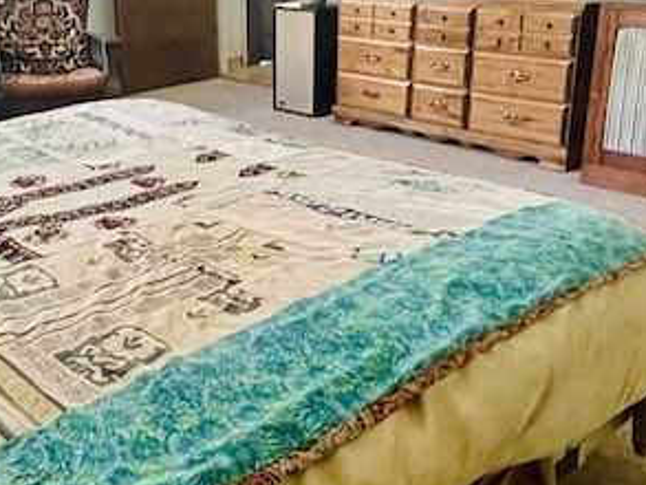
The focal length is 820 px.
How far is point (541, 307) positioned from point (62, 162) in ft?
3.97

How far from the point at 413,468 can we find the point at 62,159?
1.27m

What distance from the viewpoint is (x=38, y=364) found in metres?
1.14

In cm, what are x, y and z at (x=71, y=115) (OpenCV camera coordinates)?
(-77, -39, 242)

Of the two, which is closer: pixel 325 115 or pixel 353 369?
pixel 353 369

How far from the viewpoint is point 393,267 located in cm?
141

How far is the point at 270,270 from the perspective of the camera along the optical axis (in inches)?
56.1

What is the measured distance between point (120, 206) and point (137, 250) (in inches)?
9.7

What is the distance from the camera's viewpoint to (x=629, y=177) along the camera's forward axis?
12.4 feet

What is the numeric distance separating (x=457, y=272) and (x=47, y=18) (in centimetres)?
387

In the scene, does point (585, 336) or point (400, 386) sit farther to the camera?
point (585, 336)

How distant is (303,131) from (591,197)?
1626 millimetres

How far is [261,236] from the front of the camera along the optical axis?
1562 millimetres

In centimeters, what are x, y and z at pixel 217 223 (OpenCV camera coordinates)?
(-21, -4, 162)

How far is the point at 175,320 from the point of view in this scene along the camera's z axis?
126cm

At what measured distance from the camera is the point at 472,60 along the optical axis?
13.8 feet

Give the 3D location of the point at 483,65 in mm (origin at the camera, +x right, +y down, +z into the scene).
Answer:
(775, -877, 4159)

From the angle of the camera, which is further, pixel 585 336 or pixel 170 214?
pixel 170 214

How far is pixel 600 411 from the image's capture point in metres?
1.47

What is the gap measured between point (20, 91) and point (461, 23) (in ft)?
7.45

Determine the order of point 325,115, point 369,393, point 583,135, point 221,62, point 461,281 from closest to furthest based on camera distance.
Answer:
point 369,393
point 461,281
point 583,135
point 325,115
point 221,62

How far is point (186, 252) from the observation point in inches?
58.8

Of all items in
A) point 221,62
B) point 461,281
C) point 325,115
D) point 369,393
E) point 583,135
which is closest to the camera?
point 369,393
